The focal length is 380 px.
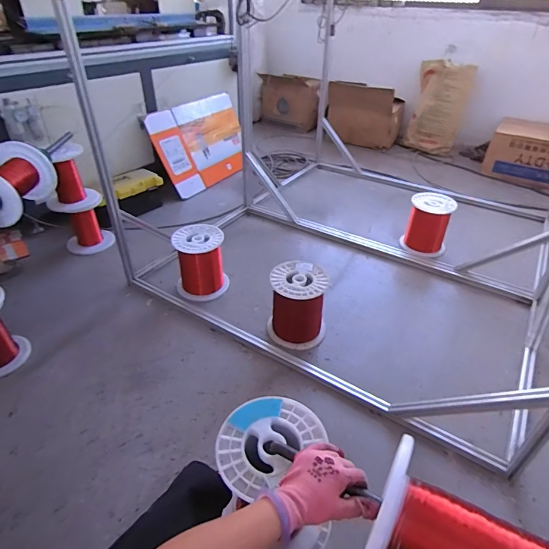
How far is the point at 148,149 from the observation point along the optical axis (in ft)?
7.355

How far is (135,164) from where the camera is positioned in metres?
2.193

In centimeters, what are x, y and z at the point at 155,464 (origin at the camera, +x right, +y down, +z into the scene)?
(-30.3, 48.4, 97.5)

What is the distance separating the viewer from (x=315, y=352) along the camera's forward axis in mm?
1307

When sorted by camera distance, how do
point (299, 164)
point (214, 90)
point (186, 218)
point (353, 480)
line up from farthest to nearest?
point (299, 164)
point (214, 90)
point (186, 218)
point (353, 480)

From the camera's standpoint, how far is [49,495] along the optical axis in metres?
0.940

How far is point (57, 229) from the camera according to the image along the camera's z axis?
184.4 cm

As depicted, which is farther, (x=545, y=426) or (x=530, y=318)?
(x=530, y=318)

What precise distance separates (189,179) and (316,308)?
1284 mm

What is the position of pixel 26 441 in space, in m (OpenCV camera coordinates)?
(-0.679, 0.458, 1.049)

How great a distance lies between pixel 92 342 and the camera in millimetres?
1352

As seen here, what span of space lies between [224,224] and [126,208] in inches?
19.24

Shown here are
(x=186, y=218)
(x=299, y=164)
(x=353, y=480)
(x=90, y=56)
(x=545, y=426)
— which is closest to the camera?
(x=353, y=480)

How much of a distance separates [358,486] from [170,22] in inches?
95.13

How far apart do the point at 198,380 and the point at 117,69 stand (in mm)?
1588

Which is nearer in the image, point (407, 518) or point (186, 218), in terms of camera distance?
point (407, 518)

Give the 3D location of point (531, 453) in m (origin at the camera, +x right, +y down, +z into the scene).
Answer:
(0.600, 0.417, 0.894)

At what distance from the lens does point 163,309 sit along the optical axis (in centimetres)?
145.4

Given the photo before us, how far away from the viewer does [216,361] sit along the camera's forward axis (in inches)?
49.69

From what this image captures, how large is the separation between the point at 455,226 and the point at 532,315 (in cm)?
60.3

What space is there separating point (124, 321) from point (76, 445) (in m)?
0.489

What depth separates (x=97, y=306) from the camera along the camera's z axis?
1523mm

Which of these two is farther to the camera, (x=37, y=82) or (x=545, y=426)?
(x=37, y=82)
